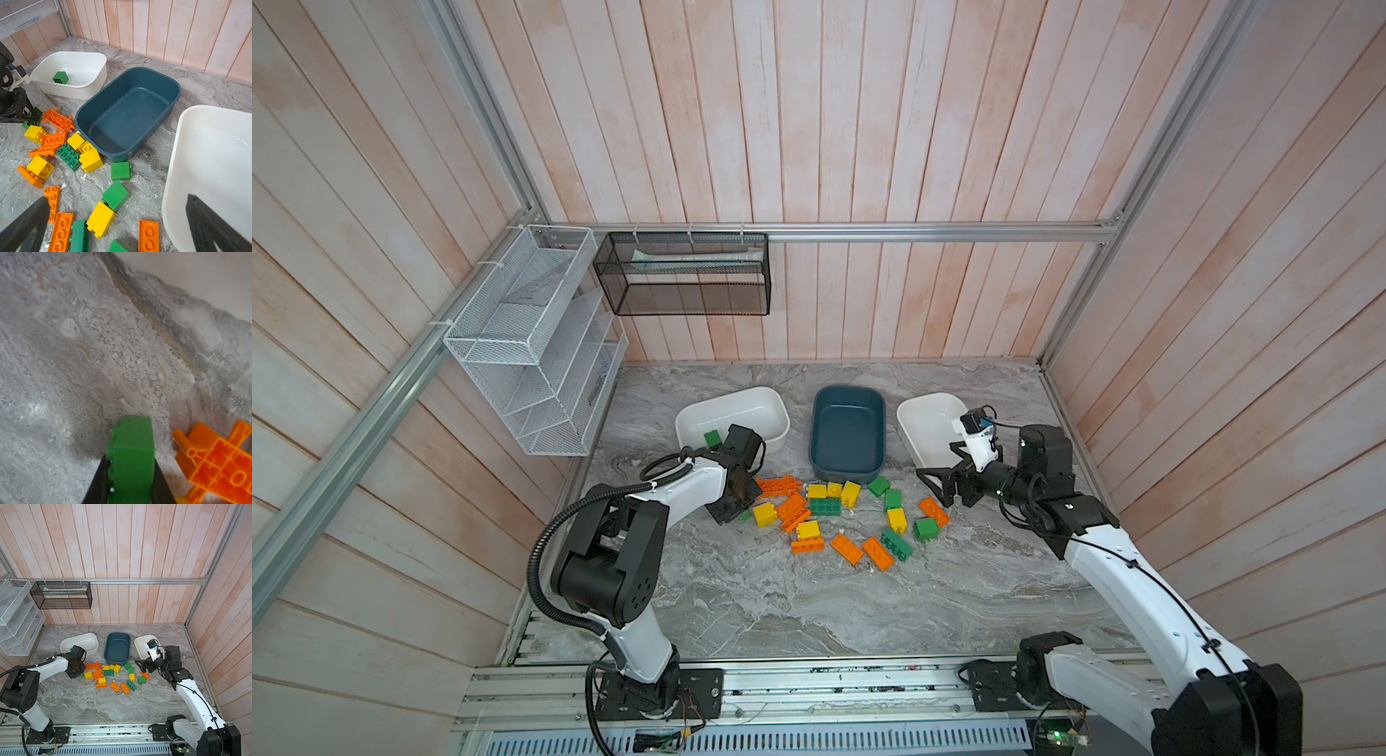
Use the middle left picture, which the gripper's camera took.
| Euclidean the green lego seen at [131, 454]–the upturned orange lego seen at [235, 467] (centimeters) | 8 |
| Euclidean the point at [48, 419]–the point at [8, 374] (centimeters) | 3 |
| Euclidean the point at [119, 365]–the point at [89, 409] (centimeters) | 3 |
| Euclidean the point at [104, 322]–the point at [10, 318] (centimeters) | 5 |
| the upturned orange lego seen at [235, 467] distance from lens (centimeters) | 9 |
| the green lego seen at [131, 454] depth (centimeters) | 7 |
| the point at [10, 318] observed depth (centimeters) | 8 |
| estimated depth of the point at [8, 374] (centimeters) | 8 |
